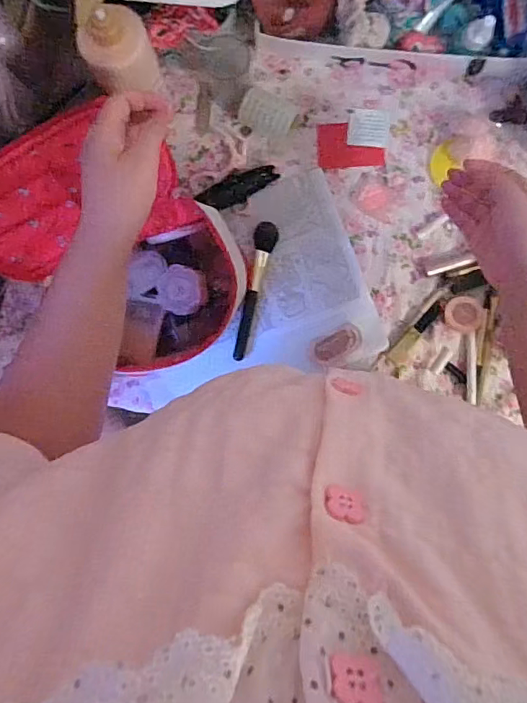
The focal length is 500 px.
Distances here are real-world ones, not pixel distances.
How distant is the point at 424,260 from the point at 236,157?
26.0 cm

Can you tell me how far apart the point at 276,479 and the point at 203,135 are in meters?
0.516

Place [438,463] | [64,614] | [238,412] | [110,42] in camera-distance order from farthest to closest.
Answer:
[110,42]
[238,412]
[438,463]
[64,614]

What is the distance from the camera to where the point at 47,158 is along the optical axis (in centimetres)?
44.4

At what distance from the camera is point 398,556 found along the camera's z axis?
0.194 metres

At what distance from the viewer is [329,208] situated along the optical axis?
0.607m

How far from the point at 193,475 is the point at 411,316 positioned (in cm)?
44.5

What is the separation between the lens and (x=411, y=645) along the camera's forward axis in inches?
6.12

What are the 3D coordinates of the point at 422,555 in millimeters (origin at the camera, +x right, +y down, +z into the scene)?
(58, 73, 195)

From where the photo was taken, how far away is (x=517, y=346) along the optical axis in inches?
15.82

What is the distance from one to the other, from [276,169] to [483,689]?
0.552 meters

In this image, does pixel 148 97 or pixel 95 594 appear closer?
pixel 95 594

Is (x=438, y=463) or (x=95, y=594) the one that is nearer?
(x=95, y=594)

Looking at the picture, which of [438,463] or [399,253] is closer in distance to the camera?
[438,463]

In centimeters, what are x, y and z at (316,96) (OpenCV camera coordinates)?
(6.6, -31.8, 60.0)

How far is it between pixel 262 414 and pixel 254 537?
0.070 metres

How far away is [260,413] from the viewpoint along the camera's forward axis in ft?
0.840

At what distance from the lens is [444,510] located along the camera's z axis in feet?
0.689

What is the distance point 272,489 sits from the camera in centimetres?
21.3

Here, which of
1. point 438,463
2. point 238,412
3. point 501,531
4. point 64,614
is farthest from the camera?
point 238,412

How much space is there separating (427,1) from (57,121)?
0.424 metres

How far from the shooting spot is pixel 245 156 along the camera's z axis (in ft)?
1.937

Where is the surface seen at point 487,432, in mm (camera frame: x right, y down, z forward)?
(105, 37, 245)
